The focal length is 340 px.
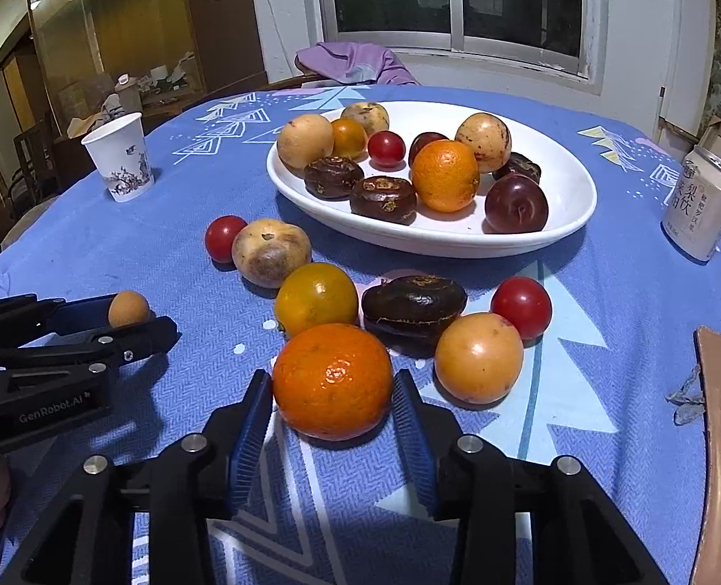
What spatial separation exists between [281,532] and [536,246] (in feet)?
0.601

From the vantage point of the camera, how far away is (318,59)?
3.092 feet

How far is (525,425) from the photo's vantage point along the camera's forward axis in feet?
0.421

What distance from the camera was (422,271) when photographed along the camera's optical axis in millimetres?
196

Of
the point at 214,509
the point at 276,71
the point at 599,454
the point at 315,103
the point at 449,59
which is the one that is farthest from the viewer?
the point at 276,71

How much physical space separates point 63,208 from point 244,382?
37.8 cm

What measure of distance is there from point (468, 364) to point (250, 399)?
0.263 feet

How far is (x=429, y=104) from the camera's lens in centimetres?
32.9

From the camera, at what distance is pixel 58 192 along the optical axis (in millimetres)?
1240

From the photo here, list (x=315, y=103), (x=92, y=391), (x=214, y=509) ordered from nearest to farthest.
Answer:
(x=214, y=509), (x=92, y=391), (x=315, y=103)

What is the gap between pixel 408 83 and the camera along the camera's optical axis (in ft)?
2.731

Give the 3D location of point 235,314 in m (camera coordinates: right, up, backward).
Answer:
(-0.068, -0.012, -0.180)

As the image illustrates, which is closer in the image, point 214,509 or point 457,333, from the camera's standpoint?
point 214,509

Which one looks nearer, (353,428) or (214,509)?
(214,509)

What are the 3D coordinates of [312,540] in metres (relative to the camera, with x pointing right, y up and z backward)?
(-0.016, -0.091, -0.101)

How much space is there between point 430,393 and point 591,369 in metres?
0.088

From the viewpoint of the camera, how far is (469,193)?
0.664 ft

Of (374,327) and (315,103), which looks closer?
(374,327)

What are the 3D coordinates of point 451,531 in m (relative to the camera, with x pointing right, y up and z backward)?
(0.035, -0.087, -0.101)

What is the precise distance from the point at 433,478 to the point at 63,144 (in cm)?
186.7

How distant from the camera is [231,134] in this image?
401 mm

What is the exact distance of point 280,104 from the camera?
1.567 feet

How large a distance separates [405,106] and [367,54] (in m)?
0.786
